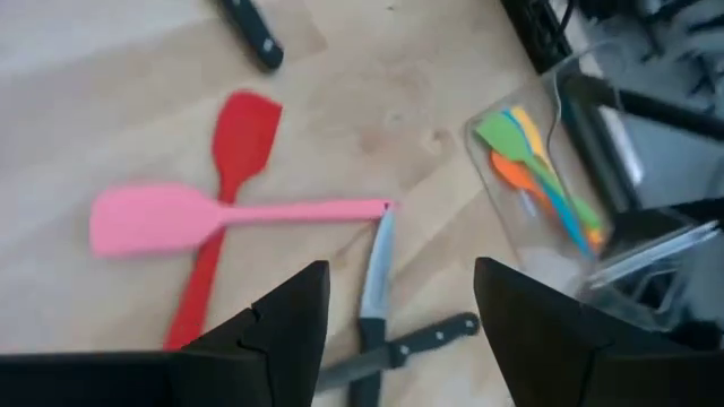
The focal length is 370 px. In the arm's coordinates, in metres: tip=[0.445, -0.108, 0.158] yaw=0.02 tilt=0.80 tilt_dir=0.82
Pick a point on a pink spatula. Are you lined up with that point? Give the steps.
Pink spatula: at (226, 215)
Where the gripper would land, going straight down: (238, 275)
Gap right in the picture ≈ -0.012 m
Gap up in the picture ≈ 0.037 m
Picture right, in the arm's axes = (cos(yaw), sin(yaw)) = (cos(0.02), sin(0.02)) = (1.000, 0.020)
Picture up, in the arm's axes = (-sin(yaw), cos(yaw)) = (-0.020, 1.000)
Move = gap right * picture right + gap up * picture up = -0.012 * (1.000, 0.020) + 0.037 * (-0.020, 1.000) = (-0.013, 0.037) m
Target = tip + move = (0.445, -0.108) + (-0.013, 0.037) = (0.432, -0.071) m
Length of the move = sqrt((-0.013)^2 + 0.037^2) = 0.039 m
Lined up (within 0.02 m)? 0.039 >= 0.02, so no
